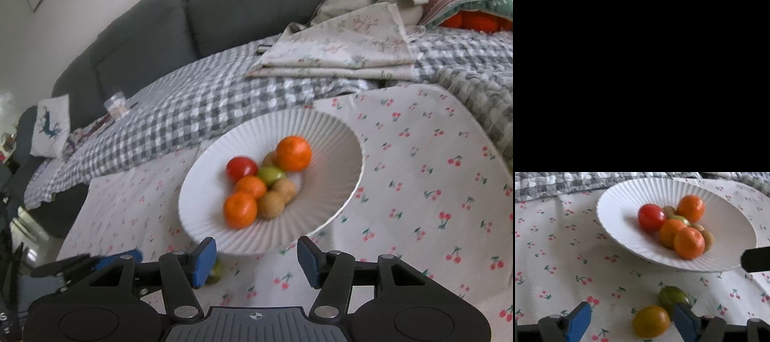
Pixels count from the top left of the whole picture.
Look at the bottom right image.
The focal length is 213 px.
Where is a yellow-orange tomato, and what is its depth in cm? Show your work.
Location: (651, 320)
Edge pixels: (645, 306), (656, 337)
Span in the image = sqrt((656 - 645)^2 + (337 - 306)^2) = 33 px
Real span ≈ 2.8 cm
Depth = focal length * real span / span in the image = 213 * 2.8 / 33 = 18.1 cm
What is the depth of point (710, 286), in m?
0.23
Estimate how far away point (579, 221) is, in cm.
29.0
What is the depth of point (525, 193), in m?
0.31
